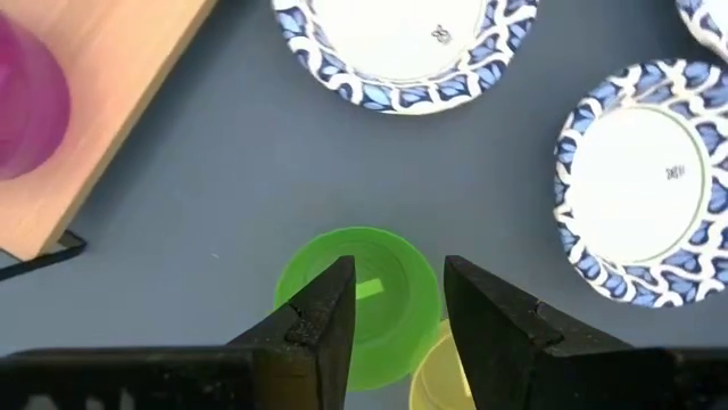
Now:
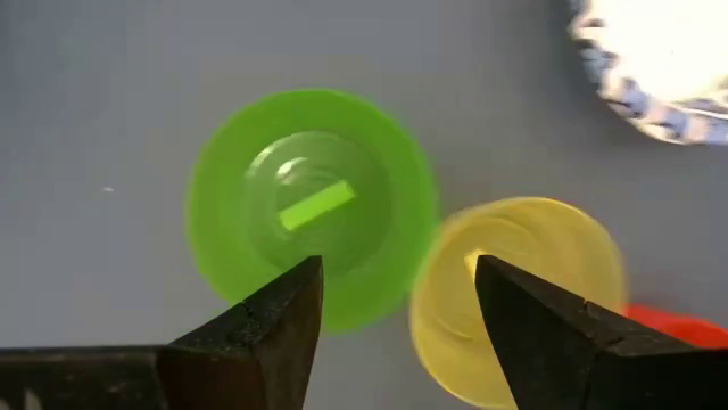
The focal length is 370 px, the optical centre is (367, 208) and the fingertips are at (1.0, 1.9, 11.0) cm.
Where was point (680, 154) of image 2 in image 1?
[614, 308]
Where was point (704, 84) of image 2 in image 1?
[647, 253]
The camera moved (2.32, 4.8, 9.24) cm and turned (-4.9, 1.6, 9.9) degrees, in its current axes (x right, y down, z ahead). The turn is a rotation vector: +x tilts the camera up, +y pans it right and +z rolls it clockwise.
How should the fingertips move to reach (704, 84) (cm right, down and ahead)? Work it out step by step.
Same point in image 1: (647, 253)
Lens distortion: small
Without the rotation = (647, 253) rotated by (4.9, -1.6, -9.9) degrees = (632, 174)
Shift in y = 174 - 84 = 90 px
Pixels from centre = 174 - 208 = -34 px
Depth = (focal length · move down - pixels from centre · move ahead) / shift = (370 · 4.8 - (-34) · 9.24) / 90 = (1776 - (-314.16)) / 90 = 2090.16 / 90 = 23.2 cm
Right of the camera ≈ 21.5 cm
Down from the camera ≈ -7.9 cm
Offset = (right, down, depth) - fingertips = (21.5, -7.9, 23.2) - (1.0, 1.9, 11.0) = (20.5, -9.8, 12.2) cm
Between the fingers? no
